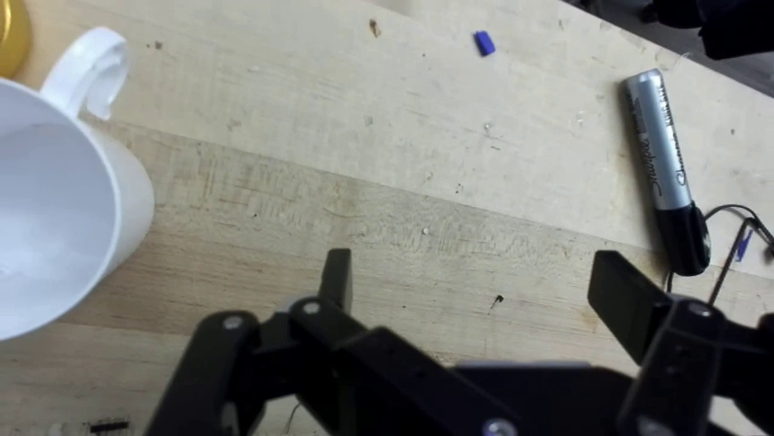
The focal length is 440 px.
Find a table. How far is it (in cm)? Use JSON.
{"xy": [291, 151], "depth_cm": 22.5}
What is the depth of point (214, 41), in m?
0.210
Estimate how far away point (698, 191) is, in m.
0.320
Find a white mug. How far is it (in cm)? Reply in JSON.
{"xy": [55, 206], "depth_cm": 18.8}
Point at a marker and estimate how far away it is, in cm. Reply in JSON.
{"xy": [663, 146], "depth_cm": 28.6}
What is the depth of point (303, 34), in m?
0.223
